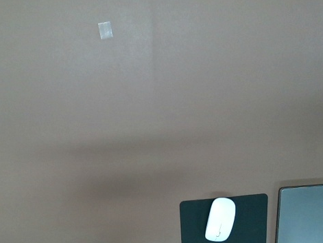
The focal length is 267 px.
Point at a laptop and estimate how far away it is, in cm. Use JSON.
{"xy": [312, 224], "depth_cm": 63.3}
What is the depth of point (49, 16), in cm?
51.7
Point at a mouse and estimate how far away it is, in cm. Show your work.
Location: (220, 219)
Edges: (215, 241), (226, 197)
Apparent span = sqrt((226 - 215)^2 + (241 - 197)^2) = 45 px
Physical span ≈ 11.0 cm
Distance = focal length * physical span / apparent span = 267 * 11.0 / 45 = 65.3 cm
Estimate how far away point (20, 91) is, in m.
0.55
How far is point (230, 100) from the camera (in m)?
0.56
